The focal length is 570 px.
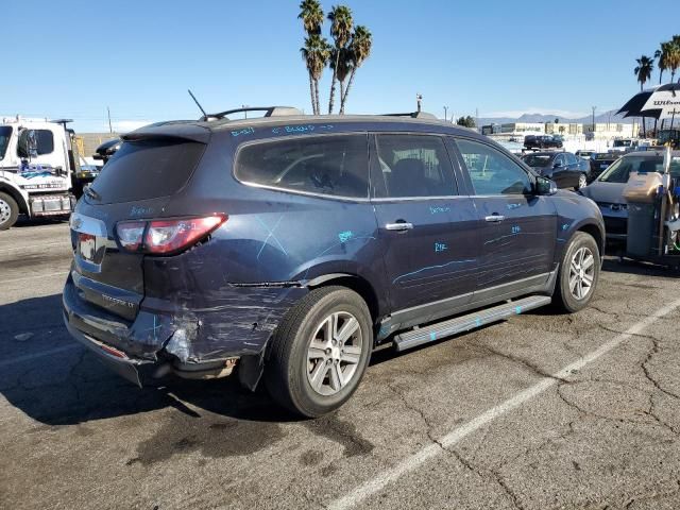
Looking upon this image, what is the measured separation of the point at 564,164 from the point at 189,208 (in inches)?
784

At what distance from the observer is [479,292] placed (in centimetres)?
458

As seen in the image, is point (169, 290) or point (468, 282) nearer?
point (169, 290)

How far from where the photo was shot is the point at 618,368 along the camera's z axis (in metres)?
4.29

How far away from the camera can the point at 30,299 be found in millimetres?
6660

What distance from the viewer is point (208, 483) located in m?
2.92

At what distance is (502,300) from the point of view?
4.87m

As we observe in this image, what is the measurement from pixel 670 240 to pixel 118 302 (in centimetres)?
682

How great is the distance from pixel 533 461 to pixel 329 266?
1556 mm

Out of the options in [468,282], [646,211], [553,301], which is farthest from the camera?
[646,211]

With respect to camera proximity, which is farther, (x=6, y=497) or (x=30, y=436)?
(x=30, y=436)

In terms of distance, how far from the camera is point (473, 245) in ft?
14.5

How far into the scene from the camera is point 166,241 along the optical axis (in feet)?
9.99

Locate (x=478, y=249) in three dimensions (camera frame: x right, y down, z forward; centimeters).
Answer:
(108, -5, 448)

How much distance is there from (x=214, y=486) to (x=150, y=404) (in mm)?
1186

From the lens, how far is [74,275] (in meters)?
3.86

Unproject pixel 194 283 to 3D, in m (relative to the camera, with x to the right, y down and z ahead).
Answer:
(-0.77, 0.15, 3.06)

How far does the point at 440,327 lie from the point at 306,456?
1.58 m

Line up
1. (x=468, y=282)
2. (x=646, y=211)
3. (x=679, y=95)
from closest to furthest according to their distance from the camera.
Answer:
1. (x=468, y=282)
2. (x=646, y=211)
3. (x=679, y=95)

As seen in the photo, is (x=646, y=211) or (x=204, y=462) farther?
(x=646, y=211)

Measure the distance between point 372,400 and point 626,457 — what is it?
5.01 ft

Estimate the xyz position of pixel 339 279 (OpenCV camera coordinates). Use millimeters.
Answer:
(-3, 158, 3641)

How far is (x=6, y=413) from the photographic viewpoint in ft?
12.4
